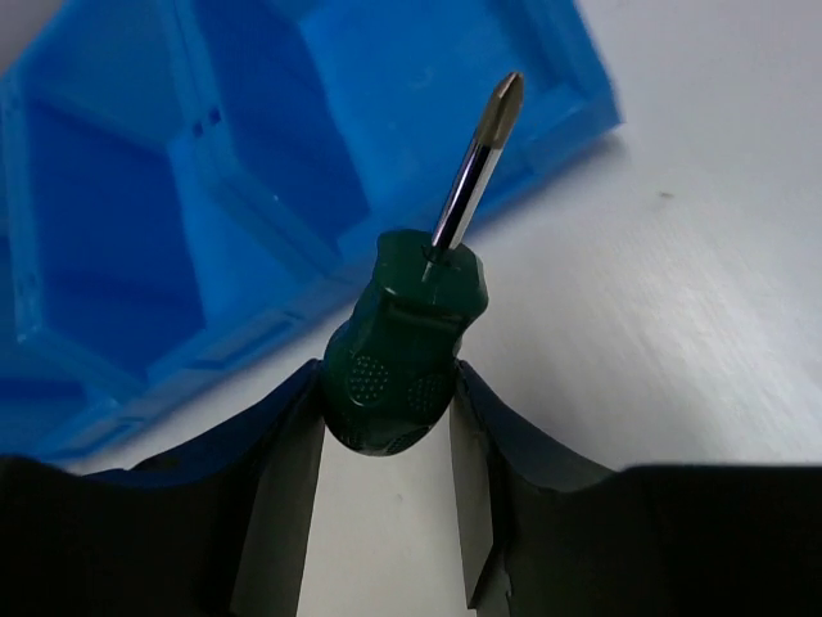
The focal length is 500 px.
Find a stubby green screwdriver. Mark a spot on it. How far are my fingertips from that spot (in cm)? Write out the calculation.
Where the fingertips would meet: pixel (390, 372), depth: about 14.9 cm
Stubby green screwdriver: pixel (389, 363), depth: about 11.7 cm
Ahead = object depth - fingertip depth = 11.7 - 14.9 = -3.2 cm
Right of the fingertips: about 0.1 cm
Down from the fingertips: about -0.6 cm
Straight-line distance = sqrt(ahead^2 + right^2 + down^2) = sqrt((-3.2)^2 + 0.1^2 + (-0.6)^2) = 3.3 cm
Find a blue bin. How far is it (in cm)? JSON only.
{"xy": [212, 160], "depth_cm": 21.5}
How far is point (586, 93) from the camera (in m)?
0.194
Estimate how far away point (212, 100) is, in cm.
22.3
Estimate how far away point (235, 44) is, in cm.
26.3
